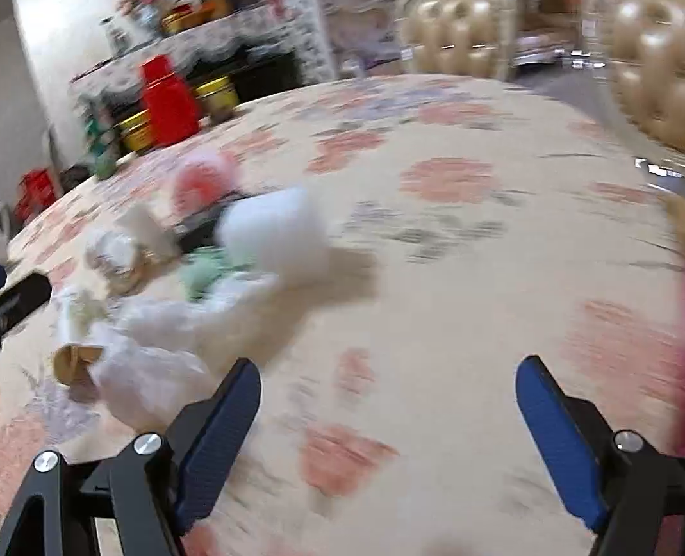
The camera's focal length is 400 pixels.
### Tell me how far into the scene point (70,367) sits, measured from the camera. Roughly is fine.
Approx. 26 cm

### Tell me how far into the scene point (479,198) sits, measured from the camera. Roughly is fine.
Approx. 32 cm

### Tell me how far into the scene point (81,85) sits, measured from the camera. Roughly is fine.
Approx. 195 cm

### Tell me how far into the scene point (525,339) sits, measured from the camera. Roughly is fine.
Approx. 20 cm

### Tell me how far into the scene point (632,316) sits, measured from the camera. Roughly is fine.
Approx. 18 cm

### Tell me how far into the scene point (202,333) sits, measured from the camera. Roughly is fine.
Approx. 23 cm

